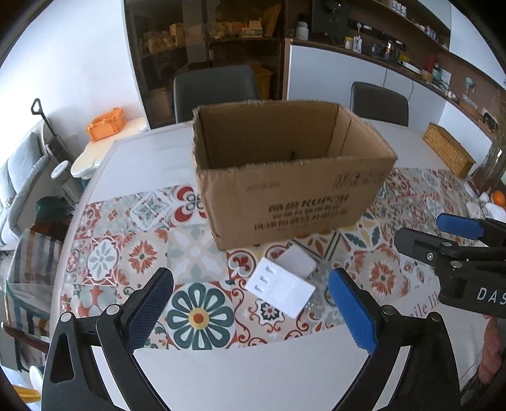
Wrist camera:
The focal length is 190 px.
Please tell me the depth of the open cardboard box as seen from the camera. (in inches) about 7.5 inches
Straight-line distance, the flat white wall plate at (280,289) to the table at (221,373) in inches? about 5.2 inches
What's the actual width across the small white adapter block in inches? about 1.8 inches
